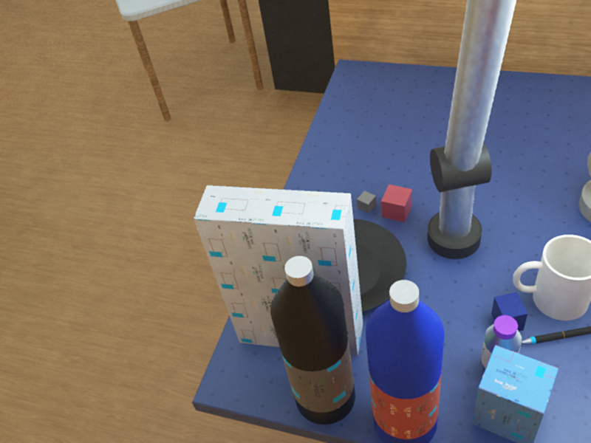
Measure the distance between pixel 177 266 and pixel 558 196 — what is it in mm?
1202

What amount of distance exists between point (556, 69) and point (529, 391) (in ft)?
2.640

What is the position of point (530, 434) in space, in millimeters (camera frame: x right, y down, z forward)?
(300, 273, 825)

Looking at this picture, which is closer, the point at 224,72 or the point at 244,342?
the point at 244,342

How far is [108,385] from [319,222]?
1197 mm

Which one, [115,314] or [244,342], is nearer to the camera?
[244,342]

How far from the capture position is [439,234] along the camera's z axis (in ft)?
3.495

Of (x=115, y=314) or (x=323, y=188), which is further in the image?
(x=115, y=314)

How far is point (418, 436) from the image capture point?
84.0 centimetres

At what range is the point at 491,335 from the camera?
871 mm

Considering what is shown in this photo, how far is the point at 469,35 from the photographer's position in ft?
2.408

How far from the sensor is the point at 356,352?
38.07 inches

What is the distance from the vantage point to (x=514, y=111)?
129.3cm

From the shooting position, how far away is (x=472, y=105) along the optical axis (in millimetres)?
817

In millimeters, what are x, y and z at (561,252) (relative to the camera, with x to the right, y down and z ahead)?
(400, 46, 970)

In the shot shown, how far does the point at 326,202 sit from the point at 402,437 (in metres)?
0.325

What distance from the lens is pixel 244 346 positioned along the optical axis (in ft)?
3.321
